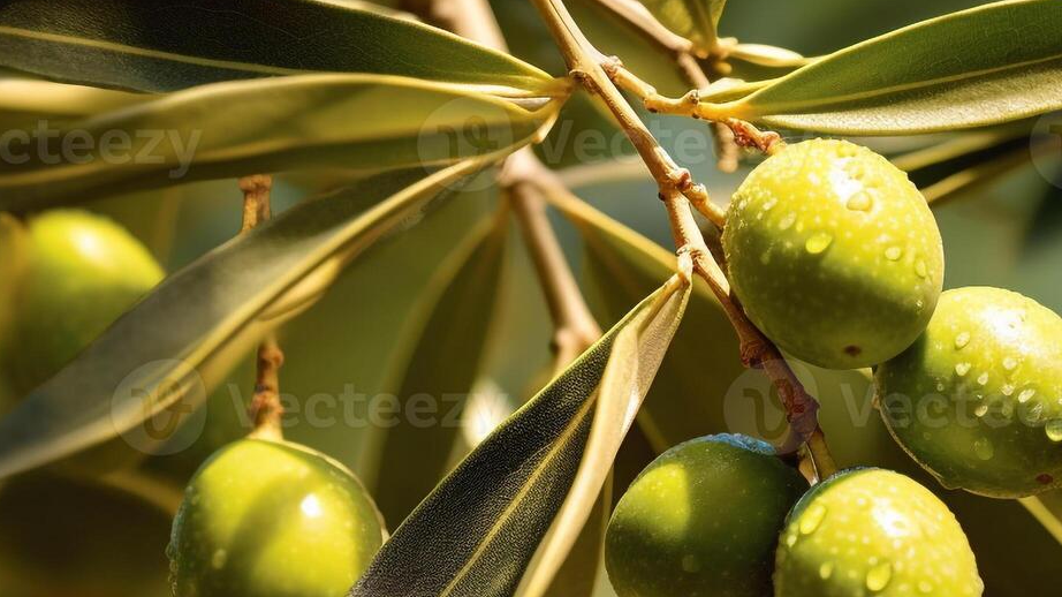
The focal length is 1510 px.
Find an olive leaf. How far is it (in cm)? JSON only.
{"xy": [137, 30], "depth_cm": 12.1}
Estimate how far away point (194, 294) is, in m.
0.12
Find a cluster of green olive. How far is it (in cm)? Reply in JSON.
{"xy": [855, 527], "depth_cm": 10.3}
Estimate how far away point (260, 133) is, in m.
0.12
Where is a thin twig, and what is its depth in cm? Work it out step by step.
Location: (270, 345)
Edges: (256, 174), (270, 439)
Span in the image = √((270 − 256)² + (439 − 174)²) = 265 px
Physical span ≈ 2.5 cm
Depth = focal length × physical span ÷ span in the image = 1510 × 2.5 ÷ 265 = 14.2 cm
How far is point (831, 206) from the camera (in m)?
0.11
